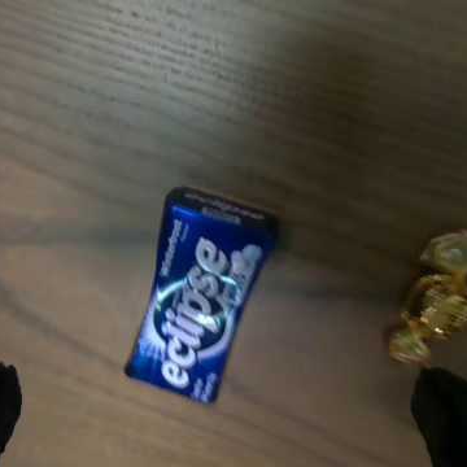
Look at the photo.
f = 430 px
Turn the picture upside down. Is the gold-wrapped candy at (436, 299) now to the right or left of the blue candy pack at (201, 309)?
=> left
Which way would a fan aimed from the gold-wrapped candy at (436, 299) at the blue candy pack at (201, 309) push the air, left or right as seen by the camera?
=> left
